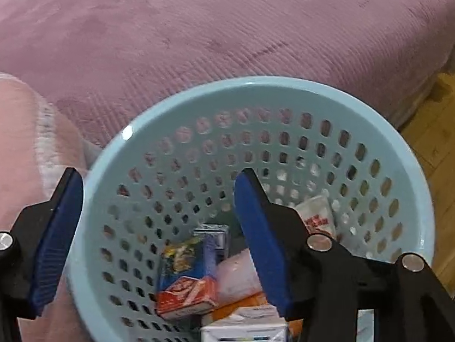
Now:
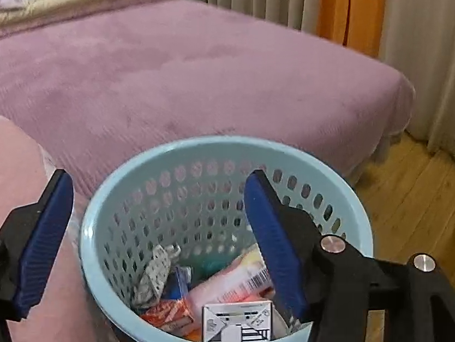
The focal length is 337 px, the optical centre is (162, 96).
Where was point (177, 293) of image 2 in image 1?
[201, 268]
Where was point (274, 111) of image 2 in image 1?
[332, 20]
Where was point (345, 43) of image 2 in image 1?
out of view
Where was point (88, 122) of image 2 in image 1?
[124, 49]
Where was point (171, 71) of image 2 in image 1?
out of view
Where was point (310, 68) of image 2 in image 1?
out of view
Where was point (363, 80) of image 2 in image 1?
out of view
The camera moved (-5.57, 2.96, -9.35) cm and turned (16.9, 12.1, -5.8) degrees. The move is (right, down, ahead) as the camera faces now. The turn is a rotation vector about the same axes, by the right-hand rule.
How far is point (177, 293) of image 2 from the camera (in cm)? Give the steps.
In image 1: (201, 268)
Lens distortion: too large to triangulate
Depth ≈ 32.6 cm
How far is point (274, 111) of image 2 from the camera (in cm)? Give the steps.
In image 1: (332, 20)
Lens distortion: too large to triangulate
Depth ≈ 77.1 cm
